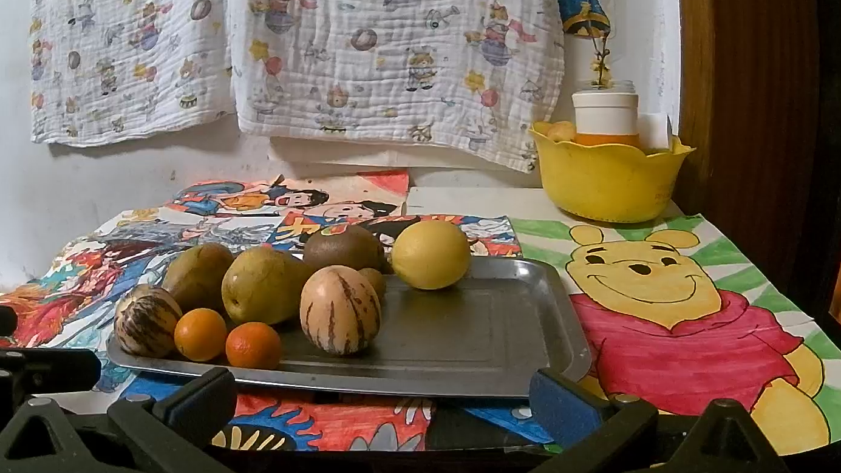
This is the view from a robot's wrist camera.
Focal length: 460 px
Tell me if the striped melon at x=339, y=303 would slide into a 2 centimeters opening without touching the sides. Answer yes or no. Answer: No.
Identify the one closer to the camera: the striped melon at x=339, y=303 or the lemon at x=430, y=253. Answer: The striped melon.
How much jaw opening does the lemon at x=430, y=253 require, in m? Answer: 0.060 meters.
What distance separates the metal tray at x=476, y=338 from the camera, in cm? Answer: 28.1 centimeters.
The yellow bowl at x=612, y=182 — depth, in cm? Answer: 44.1 centimeters.
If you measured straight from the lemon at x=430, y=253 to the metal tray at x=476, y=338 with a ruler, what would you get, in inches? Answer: 3.2 inches.
